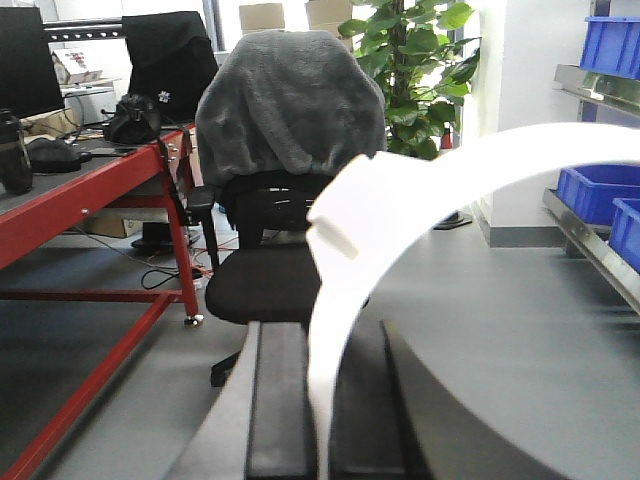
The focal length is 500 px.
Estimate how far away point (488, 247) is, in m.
2.527
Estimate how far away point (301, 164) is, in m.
1.727
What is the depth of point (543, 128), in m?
0.089
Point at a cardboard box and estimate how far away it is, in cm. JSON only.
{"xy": [258, 17], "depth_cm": 282.5}
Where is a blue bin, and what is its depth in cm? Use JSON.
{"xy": [612, 42], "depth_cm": 161.7}
